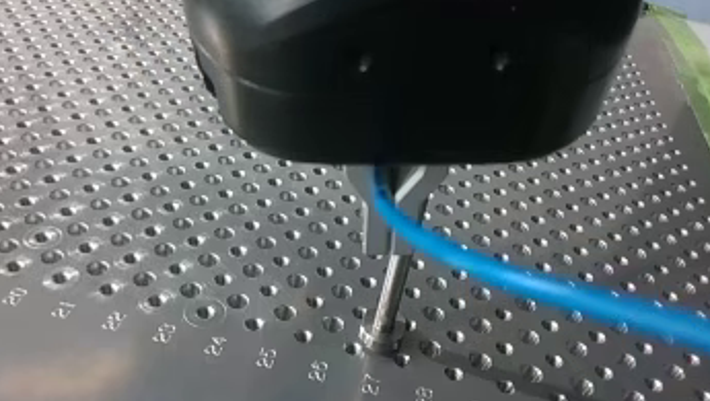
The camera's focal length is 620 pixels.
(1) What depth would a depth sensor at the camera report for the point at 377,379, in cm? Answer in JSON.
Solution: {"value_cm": 23.2}
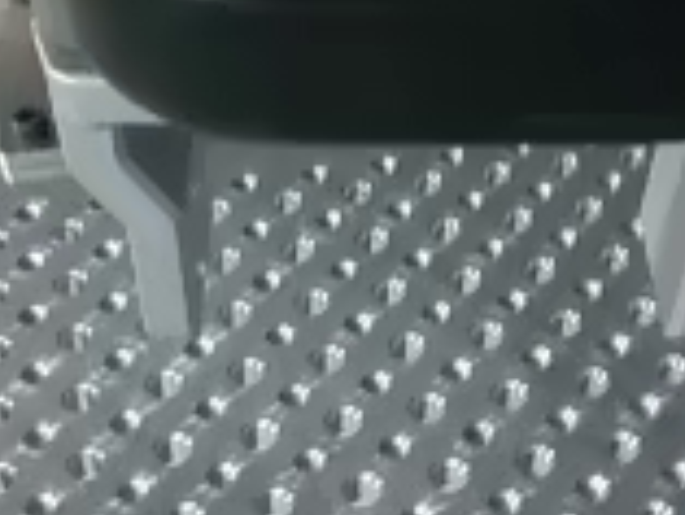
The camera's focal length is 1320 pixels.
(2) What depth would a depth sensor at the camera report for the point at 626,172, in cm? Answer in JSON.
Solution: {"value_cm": 37.4}
